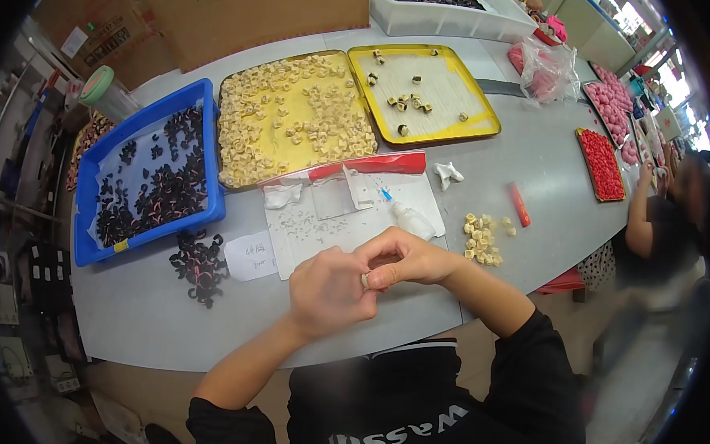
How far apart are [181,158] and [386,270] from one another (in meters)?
0.36

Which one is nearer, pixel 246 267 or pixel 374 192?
pixel 246 267

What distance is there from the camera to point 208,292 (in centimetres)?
29.8

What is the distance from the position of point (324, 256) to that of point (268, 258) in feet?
0.49

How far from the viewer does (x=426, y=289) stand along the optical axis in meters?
0.33

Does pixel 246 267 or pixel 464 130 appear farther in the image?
pixel 464 130

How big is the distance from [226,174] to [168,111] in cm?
19.5

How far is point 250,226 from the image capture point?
32.8 centimetres

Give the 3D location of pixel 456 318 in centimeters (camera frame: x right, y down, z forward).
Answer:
(15.2, 14.2, 32.3)

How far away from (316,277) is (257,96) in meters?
0.33

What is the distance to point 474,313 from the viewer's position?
298 millimetres

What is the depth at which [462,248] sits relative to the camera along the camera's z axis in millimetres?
339

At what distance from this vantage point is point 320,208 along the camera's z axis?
33.1 cm

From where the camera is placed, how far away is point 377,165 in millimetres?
333

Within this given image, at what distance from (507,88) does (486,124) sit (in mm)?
161

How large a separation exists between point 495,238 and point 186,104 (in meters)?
0.56

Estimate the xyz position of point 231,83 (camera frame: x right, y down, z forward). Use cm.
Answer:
(-21.6, -24.7, 34.8)

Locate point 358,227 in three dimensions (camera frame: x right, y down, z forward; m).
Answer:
(0.004, 0.007, 0.334)

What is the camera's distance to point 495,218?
1.144 ft

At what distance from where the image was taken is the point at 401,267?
0.711ft
